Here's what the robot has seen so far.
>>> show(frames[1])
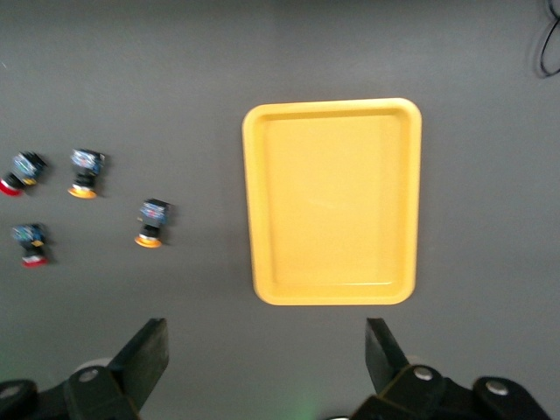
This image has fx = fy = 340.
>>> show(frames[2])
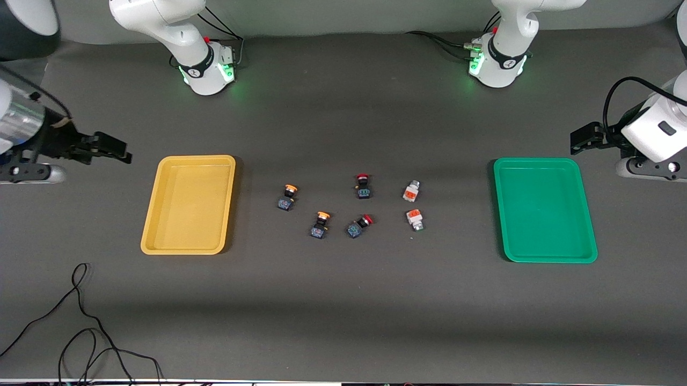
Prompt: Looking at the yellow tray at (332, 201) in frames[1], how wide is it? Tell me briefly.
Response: The yellow tray at (332, 201) in frames[1] is approximately 26.8 cm in width.

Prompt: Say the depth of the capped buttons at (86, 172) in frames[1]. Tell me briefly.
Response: The capped buttons at (86, 172) in frames[1] appears at a camera distance of 56.6 cm.

